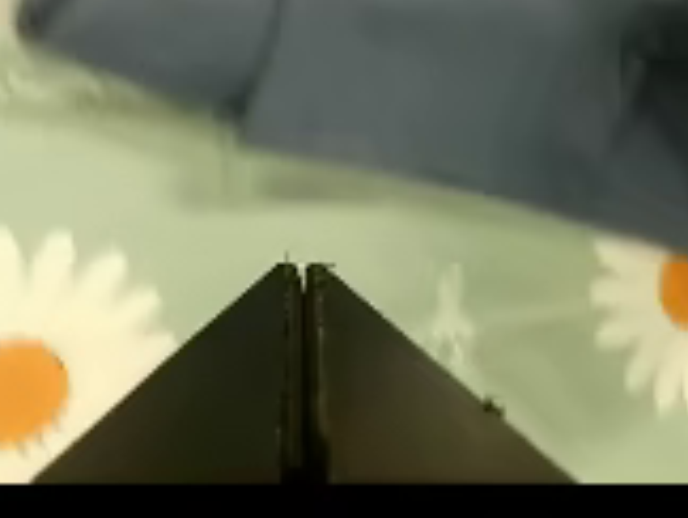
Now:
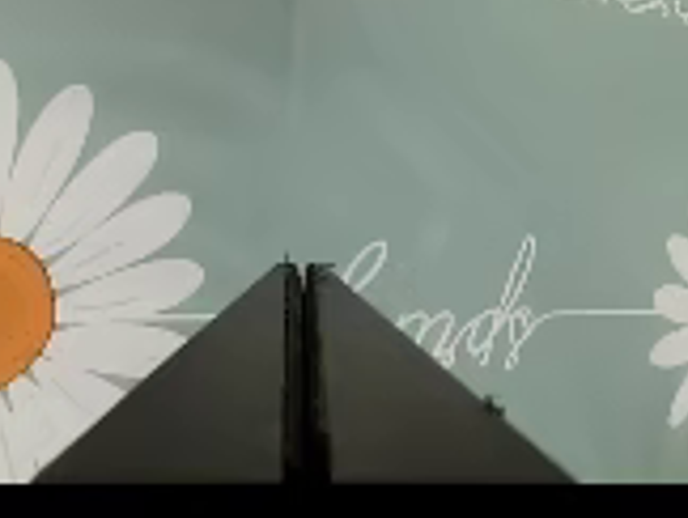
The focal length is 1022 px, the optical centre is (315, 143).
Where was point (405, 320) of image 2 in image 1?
hidden
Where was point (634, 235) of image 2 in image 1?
[558, 244]
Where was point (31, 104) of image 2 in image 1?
[27, 246]
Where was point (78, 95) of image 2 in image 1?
[59, 233]
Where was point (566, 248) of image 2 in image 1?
[492, 267]
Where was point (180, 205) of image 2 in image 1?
[150, 295]
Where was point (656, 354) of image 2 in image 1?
[601, 338]
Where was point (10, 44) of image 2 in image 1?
[5, 210]
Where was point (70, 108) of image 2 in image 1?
[55, 243]
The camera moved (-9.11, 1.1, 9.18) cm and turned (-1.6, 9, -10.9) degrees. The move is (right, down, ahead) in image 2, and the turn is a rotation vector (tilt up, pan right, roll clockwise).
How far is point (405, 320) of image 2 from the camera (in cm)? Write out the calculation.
In image 1: hidden, so can't triangulate
Estimated depth ~ 31.5 cm
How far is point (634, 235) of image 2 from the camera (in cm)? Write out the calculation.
In image 1: (558, 244)
Lens distortion: small
Corrected for the turn = (558, 244) rotated by (1.6, -9, 10.9) degrees = (374, 241)
Parallax in x = 374 - 634 = -260 px
Pixels from centre = 374 - 315 = 59 px
Depth = (focal length * move right - pixels from centre * move ahead) / parallax = (1022 * (-9.11) - 59 * 9.18) / (-260) = (-9310.42 - 541.62) / (-260) = -9852.04 / (-260) = 37.9 cm
